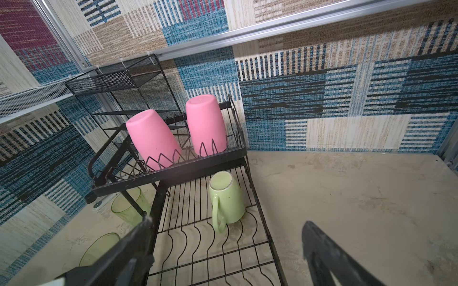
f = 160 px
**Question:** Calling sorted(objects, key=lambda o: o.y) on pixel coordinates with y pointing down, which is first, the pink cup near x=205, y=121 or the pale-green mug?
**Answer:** The pink cup

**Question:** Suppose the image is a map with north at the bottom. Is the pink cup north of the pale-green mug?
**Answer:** No

